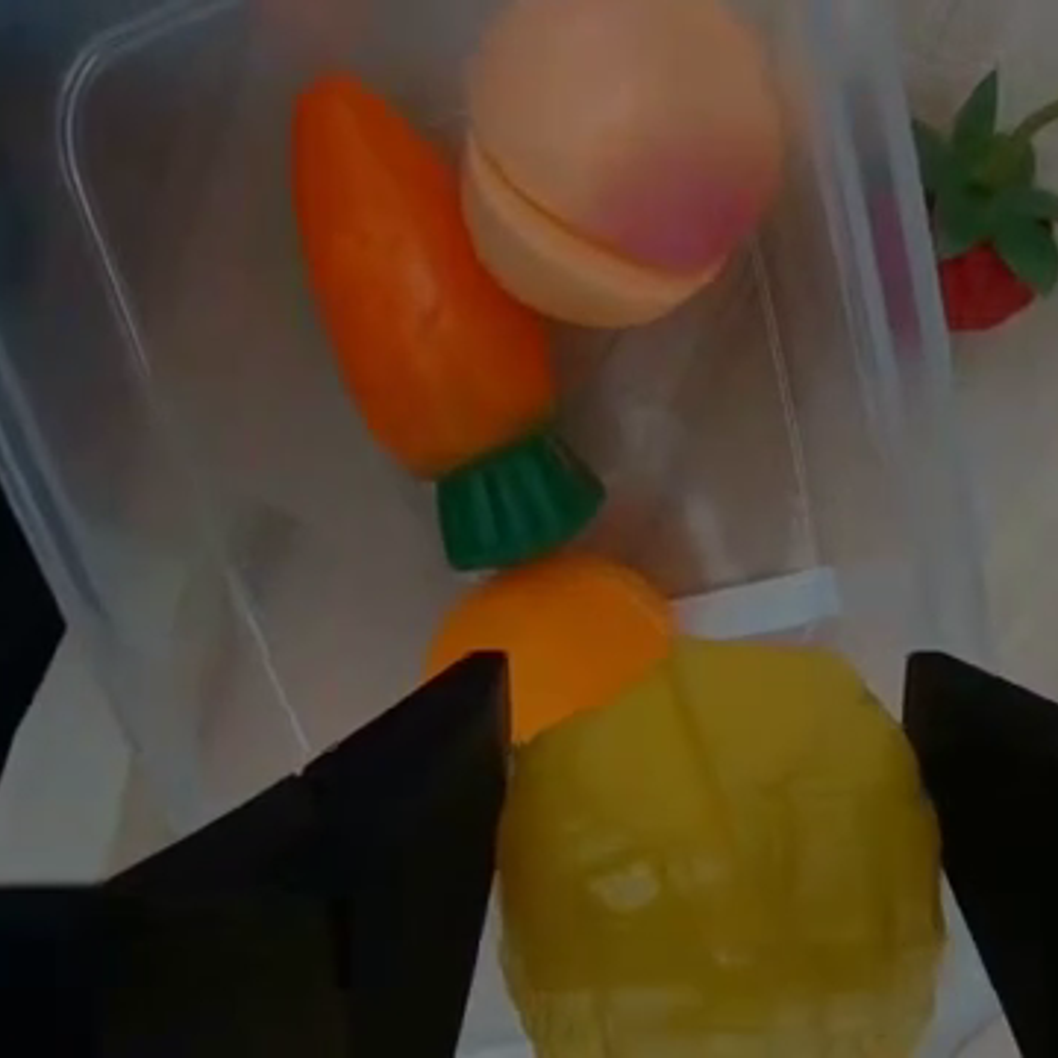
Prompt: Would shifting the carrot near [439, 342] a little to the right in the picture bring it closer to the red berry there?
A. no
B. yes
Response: B

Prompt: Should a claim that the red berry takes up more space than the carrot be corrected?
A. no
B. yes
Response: B

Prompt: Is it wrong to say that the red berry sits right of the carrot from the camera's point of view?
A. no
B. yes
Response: A

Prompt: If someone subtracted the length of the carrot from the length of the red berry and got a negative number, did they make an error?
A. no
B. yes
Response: A

